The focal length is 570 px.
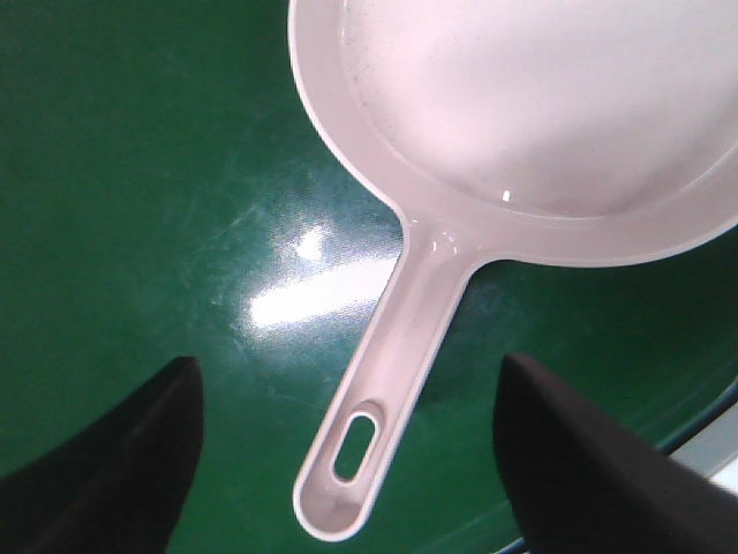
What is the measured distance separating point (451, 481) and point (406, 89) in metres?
0.207

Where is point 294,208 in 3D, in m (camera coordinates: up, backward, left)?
(0.023, -0.310, 0.032)

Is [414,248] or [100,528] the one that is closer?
[100,528]

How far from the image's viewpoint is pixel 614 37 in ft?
0.847

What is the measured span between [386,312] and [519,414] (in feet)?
0.391

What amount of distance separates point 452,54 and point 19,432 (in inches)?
14.03

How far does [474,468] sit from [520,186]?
149 millimetres

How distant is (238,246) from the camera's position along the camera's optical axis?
1.055 feet

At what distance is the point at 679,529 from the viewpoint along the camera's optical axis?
0.062 metres

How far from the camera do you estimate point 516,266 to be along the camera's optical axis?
0.282m

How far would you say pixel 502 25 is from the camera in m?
0.270

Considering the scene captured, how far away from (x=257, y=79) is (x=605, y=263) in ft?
0.655

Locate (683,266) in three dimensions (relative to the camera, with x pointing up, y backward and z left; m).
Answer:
(-0.007, -0.264, -0.152)

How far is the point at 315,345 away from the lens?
316 mm

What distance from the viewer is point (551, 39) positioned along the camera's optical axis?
265 millimetres

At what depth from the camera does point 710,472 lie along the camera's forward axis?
0.788ft

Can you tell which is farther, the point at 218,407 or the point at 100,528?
the point at 218,407

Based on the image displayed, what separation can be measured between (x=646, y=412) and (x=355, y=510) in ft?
0.500

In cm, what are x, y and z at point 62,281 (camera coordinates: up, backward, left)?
(-1.8, -35.4, 17.9)

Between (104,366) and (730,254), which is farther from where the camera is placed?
(104,366)

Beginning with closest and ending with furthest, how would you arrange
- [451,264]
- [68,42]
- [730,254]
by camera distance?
[451,264], [730,254], [68,42]

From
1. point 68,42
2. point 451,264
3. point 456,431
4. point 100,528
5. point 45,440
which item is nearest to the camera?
point 100,528

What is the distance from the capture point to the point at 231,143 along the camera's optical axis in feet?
1.036
